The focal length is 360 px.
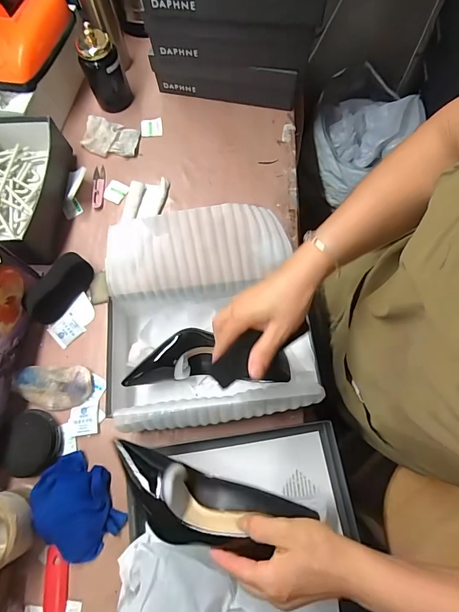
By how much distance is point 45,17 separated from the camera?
61.7 cm

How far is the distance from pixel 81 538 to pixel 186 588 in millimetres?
186

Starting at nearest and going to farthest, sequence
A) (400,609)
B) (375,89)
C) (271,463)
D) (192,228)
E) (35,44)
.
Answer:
(400,609)
(192,228)
(271,463)
(35,44)
(375,89)

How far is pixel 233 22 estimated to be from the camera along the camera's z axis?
0.561 m

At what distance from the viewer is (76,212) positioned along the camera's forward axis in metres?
0.683

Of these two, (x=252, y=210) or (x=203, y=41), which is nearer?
(x=252, y=210)

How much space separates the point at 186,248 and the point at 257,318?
19.7cm

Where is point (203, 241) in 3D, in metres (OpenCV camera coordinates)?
(-0.038, -0.095, 0.514)

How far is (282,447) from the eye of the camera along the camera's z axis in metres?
0.568

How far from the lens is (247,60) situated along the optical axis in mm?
623

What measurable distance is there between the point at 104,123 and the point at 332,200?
1.820 ft

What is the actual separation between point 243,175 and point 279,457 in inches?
19.84

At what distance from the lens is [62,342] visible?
0.619 m

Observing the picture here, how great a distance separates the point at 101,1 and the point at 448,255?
0.773 m

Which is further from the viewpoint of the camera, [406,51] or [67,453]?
[406,51]

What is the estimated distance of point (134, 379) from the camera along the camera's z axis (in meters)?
0.538

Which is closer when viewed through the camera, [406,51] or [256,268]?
[256,268]

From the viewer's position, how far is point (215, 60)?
24.98 inches

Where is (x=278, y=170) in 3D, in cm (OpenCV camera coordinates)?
(9.6, -27.0, 70.0)

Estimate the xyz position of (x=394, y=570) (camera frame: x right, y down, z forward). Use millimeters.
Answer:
(144, 231, 345)

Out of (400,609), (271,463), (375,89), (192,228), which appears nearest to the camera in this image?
(400,609)

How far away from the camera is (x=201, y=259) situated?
52.6cm

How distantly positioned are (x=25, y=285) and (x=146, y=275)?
221 mm
